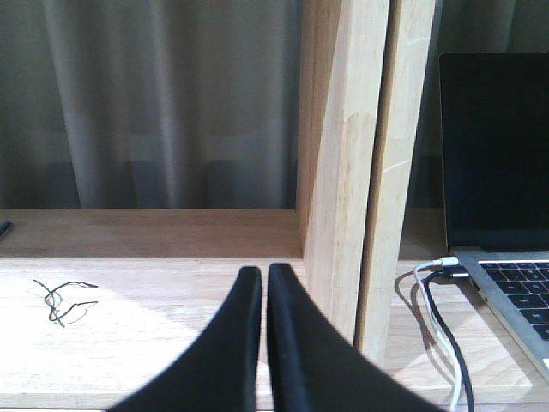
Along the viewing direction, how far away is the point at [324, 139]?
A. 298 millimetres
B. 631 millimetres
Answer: A. 298 millimetres
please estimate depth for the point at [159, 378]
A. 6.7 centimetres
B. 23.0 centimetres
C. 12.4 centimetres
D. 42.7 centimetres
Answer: A. 6.7 centimetres
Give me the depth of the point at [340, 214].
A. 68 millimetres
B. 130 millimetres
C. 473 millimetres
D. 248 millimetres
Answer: D. 248 millimetres
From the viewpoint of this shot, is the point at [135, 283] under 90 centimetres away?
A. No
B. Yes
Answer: B. Yes
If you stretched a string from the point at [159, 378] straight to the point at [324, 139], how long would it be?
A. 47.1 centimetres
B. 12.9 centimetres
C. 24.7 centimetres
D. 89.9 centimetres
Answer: C. 24.7 centimetres
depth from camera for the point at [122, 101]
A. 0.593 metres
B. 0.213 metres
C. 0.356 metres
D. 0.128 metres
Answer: A. 0.593 metres
